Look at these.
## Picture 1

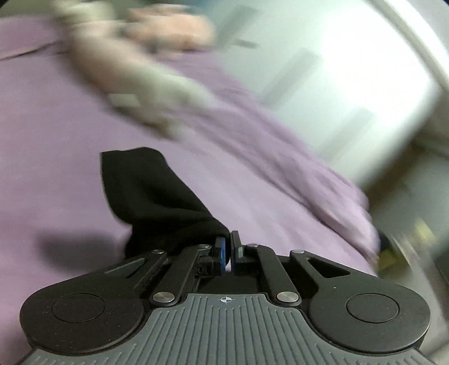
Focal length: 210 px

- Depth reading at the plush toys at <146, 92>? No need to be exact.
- 39 centimeters.
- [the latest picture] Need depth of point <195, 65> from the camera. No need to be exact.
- 84 centimeters.
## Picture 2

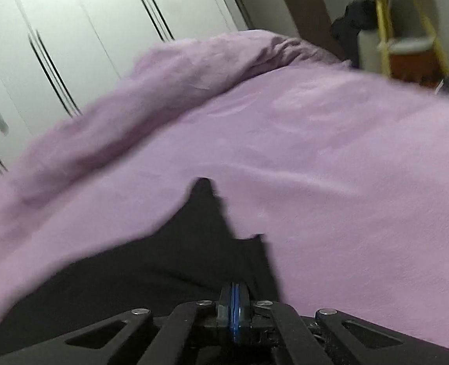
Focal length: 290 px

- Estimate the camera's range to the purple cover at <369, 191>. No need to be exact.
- 18 centimeters.
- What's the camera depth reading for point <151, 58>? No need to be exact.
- 75 centimeters.
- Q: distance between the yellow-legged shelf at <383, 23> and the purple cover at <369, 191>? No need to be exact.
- 167 centimeters.
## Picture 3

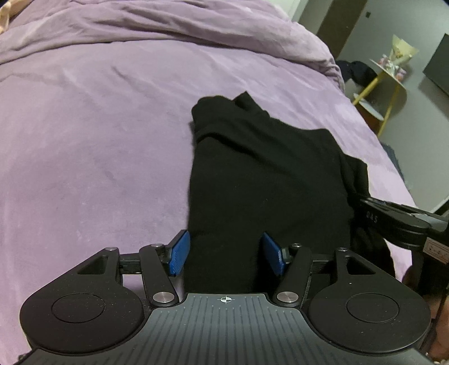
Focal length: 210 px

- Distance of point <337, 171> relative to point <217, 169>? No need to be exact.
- 16 centimeters.
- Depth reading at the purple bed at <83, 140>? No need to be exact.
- 20 centimeters.
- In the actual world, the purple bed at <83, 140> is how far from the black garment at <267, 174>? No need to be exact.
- 21 centimeters.
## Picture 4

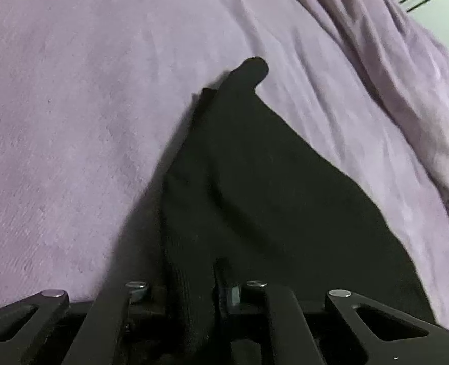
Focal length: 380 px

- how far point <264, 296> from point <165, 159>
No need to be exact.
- 10 centimeters.
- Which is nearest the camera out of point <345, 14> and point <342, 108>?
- Point <342, 108>.
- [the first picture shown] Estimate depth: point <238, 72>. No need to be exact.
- 184 centimeters.
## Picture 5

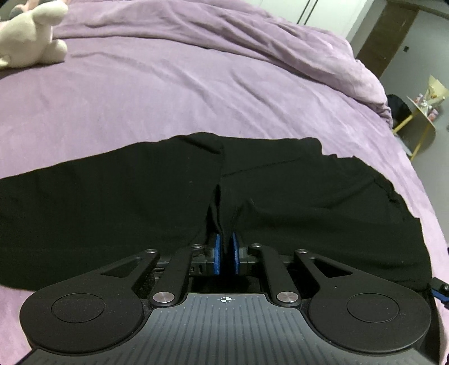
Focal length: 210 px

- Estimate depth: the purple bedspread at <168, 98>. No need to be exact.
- 28 centimeters.
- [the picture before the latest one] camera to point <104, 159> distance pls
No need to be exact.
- 15 centimeters.
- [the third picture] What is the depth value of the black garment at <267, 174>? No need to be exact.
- 20 centimeters.
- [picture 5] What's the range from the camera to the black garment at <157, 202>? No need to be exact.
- 17 centimeters.
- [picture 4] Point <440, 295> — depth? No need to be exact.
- 50 centimeters.
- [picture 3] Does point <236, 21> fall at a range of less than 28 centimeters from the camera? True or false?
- False.
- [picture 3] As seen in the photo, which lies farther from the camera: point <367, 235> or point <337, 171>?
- Point <337, 171>.
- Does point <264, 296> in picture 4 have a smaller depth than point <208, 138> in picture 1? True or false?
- True.
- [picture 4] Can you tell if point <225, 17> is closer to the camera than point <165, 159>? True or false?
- False.
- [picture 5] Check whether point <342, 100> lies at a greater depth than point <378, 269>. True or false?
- True.
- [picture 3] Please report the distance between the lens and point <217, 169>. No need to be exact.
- 19 centimeters.
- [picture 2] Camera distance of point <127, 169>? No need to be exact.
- 50 centimeters.
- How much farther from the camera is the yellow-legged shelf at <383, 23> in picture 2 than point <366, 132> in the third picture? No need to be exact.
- 87 centimeters.
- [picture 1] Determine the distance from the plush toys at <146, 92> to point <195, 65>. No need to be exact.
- 57 centimeters.
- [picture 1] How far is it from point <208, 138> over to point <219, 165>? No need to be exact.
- 14 centimeters.
